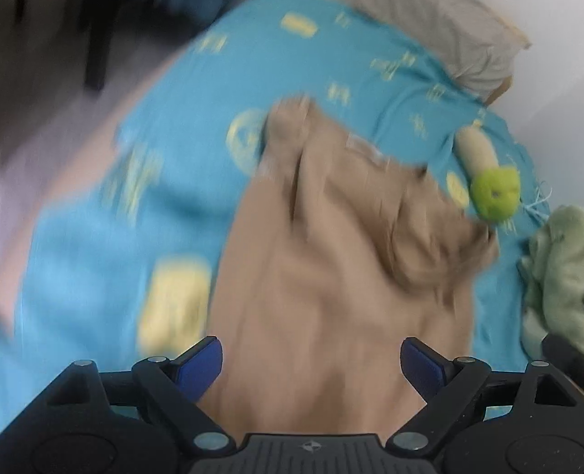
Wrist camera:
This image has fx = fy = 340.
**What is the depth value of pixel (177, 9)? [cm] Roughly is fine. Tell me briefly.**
77 centimetres, roughly.

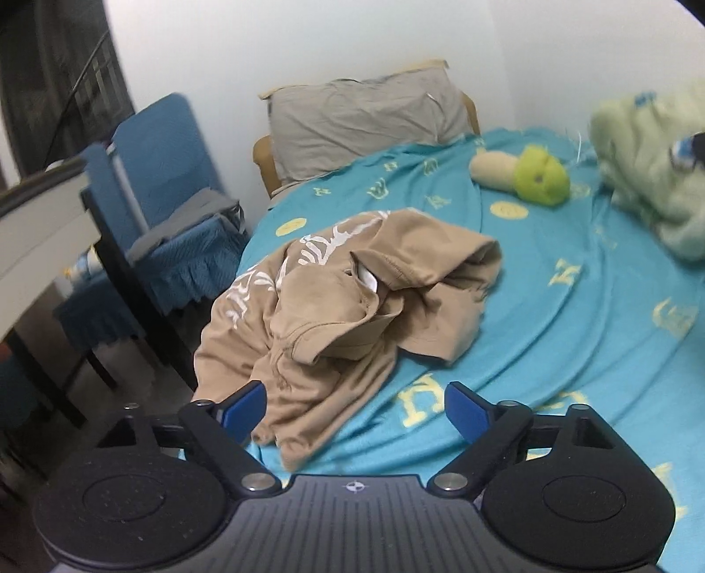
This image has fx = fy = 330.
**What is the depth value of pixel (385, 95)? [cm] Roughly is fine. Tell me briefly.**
91 centimetres, roughly.

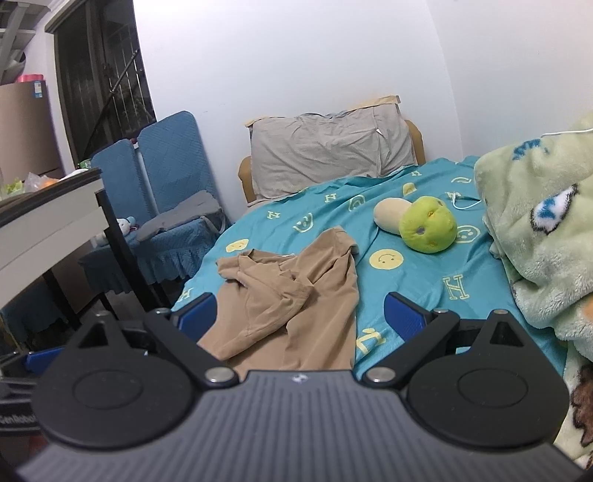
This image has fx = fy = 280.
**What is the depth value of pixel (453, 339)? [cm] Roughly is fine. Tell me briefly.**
8 centimetres, roughly.

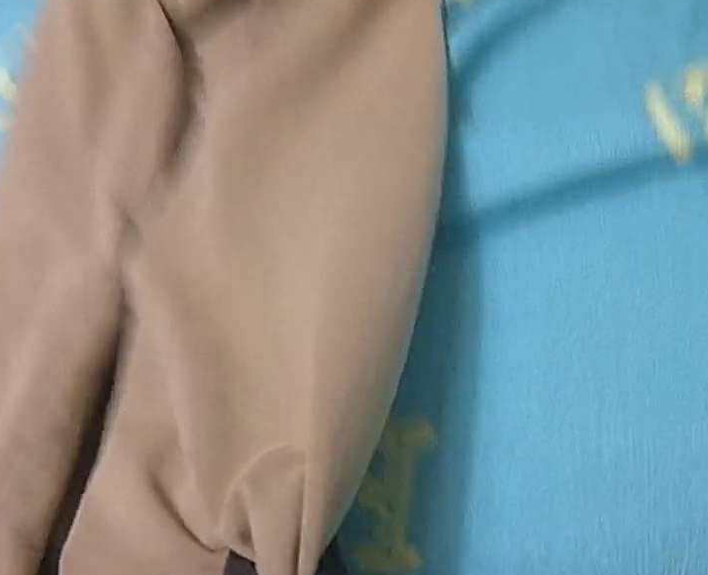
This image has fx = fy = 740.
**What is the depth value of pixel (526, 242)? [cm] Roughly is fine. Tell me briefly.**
24 centimetres, roughly.

